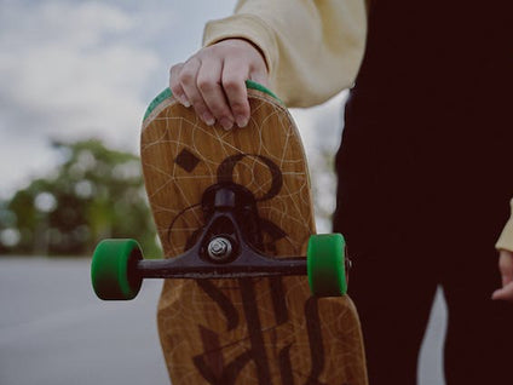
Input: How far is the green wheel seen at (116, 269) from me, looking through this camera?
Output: 0.750m
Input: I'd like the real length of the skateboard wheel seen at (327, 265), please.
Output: 0.063m
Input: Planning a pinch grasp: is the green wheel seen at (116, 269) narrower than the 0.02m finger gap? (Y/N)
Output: N
